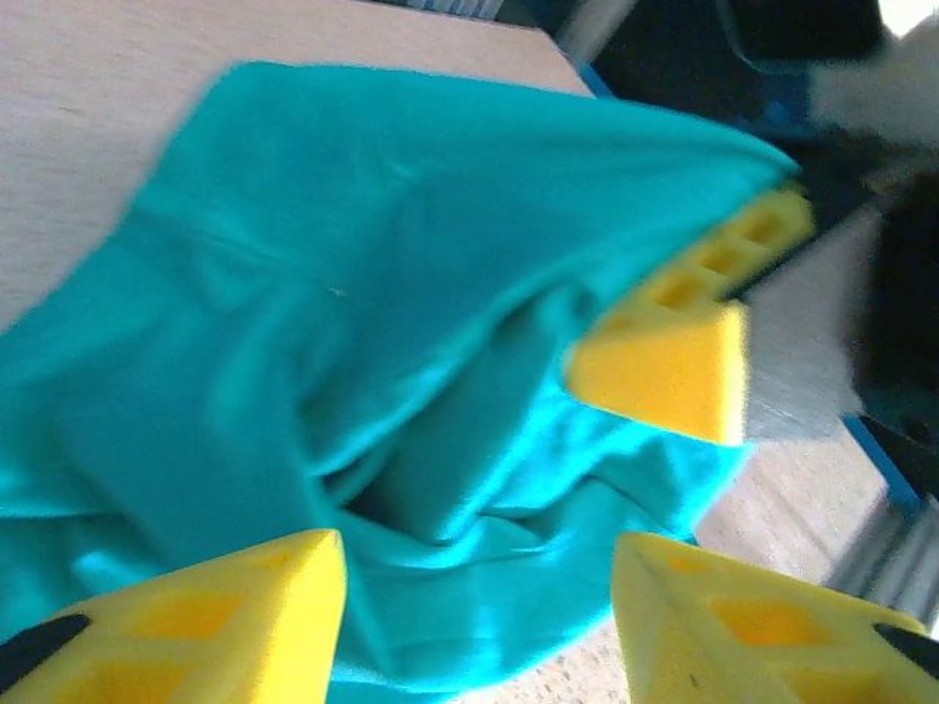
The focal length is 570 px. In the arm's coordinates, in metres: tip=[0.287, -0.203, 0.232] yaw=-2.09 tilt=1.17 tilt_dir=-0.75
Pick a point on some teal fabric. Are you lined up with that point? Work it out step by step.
Teal fabric: at (405, 399)
Spot straight below the gripper: (346, 629)
Offset right in the picture ≈ -0.005 m, ignoring height (the point only appears right of the landing spot because of the viewpoint)
Offset up in the picture ≈ 0.045 m
Picture right, in the arm's axes = (cos(yaw), sin(yaw)) = (cos(-2.09), sin(-2.09)) = (-0.496, -0.868)
Picture up, in the arm's axes = (-sin(yaw), cos(yaw)) = (0.868, -0.496)
Move = offset right * picture right + offset up * picture up = -0.005 * (-0.496, -0.868) + 0.045 * (0.868, -0.496) = (0.042, -0.018) m
Target = tip + move = (0.287, -0.203) + (0.042, -0.018) = (0.329, -0.221) m
Length of the move = sqrt(0.042^2 + (-0.018)^2) = 0.046 m
Lined up (within 0.02 m)? 0.046 >= 0.02, so no
